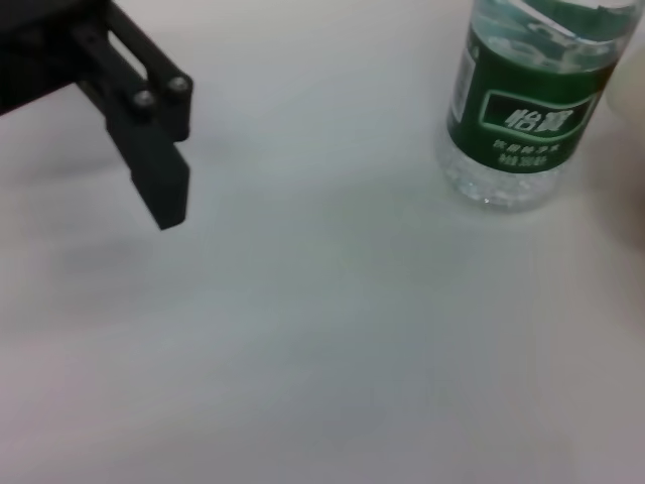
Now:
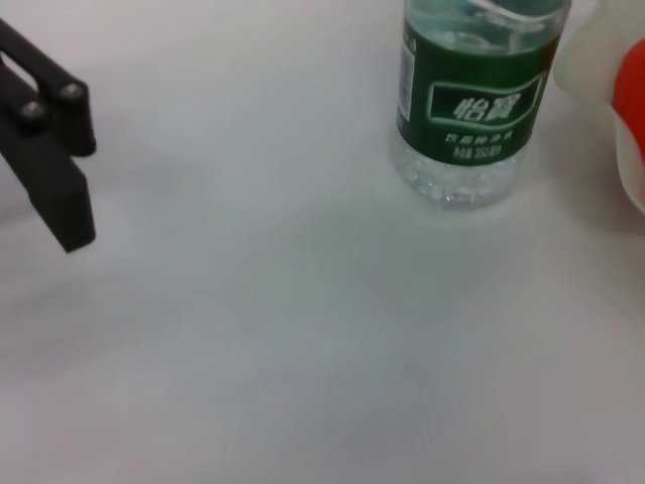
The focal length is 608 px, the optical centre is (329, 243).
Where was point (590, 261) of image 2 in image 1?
[616, 278]
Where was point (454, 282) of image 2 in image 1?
[482, 282]
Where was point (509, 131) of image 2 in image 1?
[556, 144]
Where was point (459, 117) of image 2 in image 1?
[510, 126]
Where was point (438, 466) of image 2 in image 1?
[447, 450]
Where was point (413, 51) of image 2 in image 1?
[475, 58]
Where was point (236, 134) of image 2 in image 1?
[290, 113]
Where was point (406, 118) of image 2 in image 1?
[458, 119]
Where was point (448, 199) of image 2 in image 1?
[487, 200]
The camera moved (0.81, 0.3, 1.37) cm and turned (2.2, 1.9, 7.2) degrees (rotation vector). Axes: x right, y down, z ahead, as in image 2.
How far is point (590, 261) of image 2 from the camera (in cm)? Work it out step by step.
Match in image 1: (616, 278)
Lens distortion: small
Without the rotation = (616, 278) rotated by (-2.2, -1.9, -7.2) degrees = (596, 266)
Parallax in x = 596 - 590 = 6 px, too small to triangulate
Estimated depth ~ 25.7 cm
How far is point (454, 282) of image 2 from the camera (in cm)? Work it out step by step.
Match in image 1: (482, 282)
Lens distortion: small
Without the rotation = (482, 282) rotated by (-2.2, -1.9, -7.2) degrees = (466, 287)
Parallax in x = 466 - 454 = 12 px
Pixels from centre = 466 - 329 = 137 px
Depth = (focal length * move right - pixels from centre * move ahead) / parallax = (608 * 0.81 - 137 * 1.37) / 12 = (492.48 - 187.69) / 12 = 304.79 / 12 = 25.4 cm
